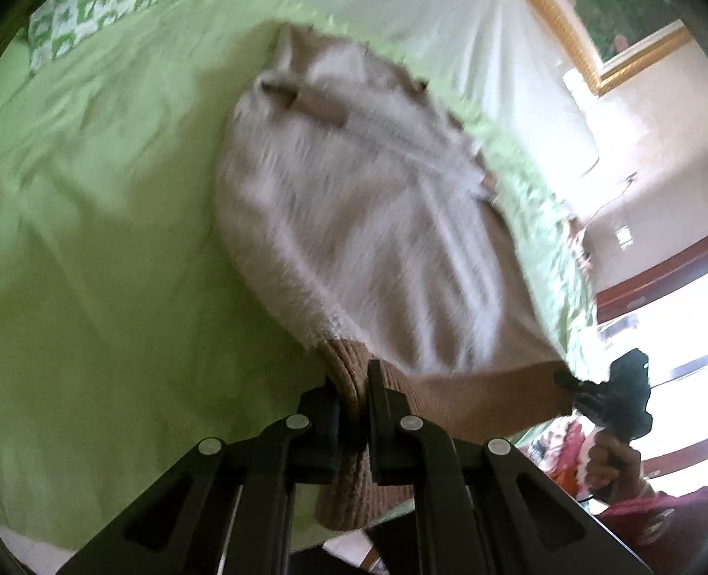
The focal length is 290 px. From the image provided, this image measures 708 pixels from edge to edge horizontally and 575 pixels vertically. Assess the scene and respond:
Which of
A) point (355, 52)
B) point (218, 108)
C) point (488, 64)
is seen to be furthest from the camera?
point (488, 64)

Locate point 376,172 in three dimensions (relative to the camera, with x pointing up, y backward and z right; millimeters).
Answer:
(127, -297, 24)

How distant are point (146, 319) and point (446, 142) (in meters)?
0.461

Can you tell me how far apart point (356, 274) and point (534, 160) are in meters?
0.873

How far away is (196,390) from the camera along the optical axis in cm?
13.8

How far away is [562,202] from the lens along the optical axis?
98.6cm

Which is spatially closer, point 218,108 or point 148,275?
point 148,275

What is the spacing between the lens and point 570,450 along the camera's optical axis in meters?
1.189

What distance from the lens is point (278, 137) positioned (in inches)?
9.19

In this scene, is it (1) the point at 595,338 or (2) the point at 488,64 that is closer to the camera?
(2) the point at 488,64

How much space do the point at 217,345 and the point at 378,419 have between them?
0.117 meters

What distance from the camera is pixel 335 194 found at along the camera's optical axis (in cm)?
25.2

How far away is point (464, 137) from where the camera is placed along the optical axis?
1.551 feet

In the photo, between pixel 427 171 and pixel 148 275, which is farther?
pixel 427 171

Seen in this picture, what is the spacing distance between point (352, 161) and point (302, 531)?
32.8cm

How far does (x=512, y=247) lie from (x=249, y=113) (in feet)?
1.462

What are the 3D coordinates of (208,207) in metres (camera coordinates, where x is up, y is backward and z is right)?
(0.058, -0.181, -0.104)

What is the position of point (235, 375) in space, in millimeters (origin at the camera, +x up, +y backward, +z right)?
(-52, -155, -71)

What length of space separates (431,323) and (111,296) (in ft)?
0.855

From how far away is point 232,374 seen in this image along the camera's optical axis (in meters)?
0.154

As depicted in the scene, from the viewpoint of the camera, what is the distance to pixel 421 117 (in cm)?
39.7

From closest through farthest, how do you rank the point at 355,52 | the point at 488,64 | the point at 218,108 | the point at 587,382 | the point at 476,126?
the point at 218,108
the point at 587,382
the point at 355,52
the point at 488,64
the point at 476,126

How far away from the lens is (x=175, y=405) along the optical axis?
12.8cm
